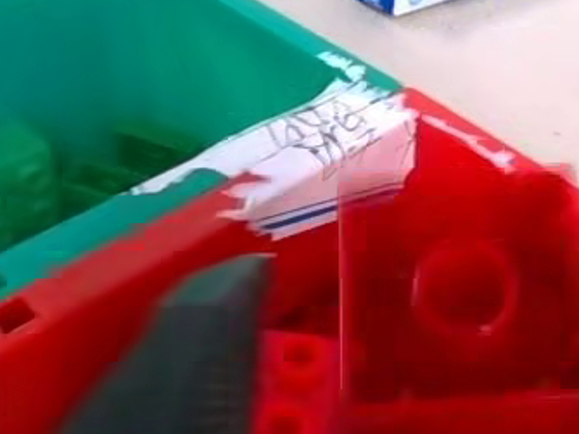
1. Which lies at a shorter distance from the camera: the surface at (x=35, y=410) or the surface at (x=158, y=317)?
The surface at (x=158, y=317).
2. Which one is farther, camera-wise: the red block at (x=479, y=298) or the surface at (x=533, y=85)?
The surface at (x=533, y=85).
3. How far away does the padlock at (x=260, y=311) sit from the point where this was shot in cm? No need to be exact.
Not visible.
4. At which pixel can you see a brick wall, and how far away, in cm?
Brick wall not found.
